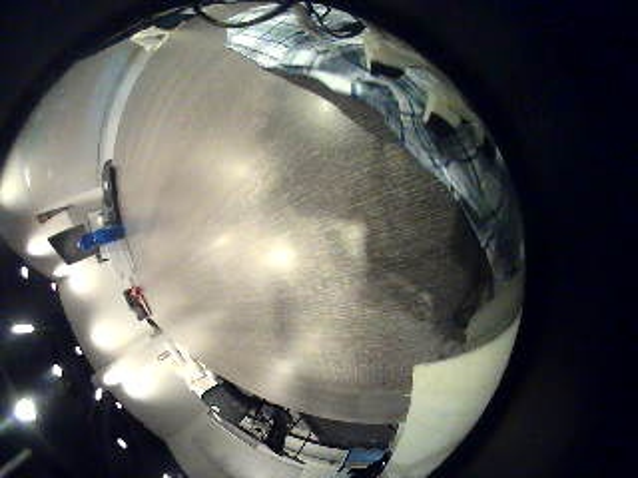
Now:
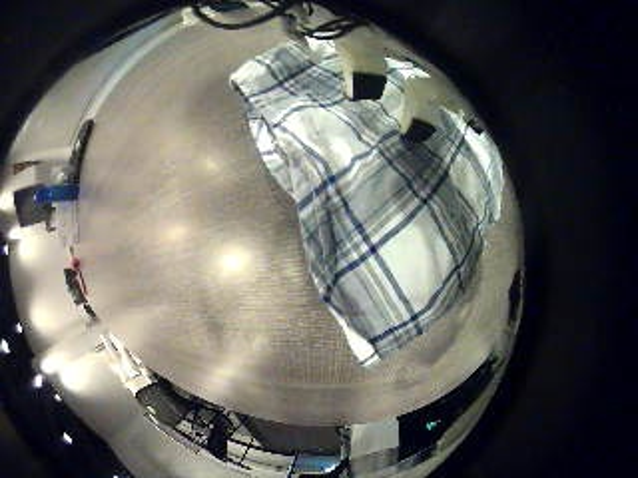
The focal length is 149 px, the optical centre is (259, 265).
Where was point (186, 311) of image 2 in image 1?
[250, 320]
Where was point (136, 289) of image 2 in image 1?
[199, 303]
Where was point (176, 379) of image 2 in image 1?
[241, 380]
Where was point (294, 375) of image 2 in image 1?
[352, 372]
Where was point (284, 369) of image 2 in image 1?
[343, 367]
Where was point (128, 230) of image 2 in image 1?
[183, 253]
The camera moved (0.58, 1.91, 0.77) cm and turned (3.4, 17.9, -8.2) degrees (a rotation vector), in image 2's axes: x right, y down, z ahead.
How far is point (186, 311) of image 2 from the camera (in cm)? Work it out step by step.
Match in image 1: (250, 320)
Lens distortion: too large to triangulate
Depth ≈ 13.4 cm
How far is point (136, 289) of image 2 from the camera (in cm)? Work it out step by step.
Match in image 1: (199, 303)
Lens distortion: too large to triangulate
Depth ≈ 16.8 cm
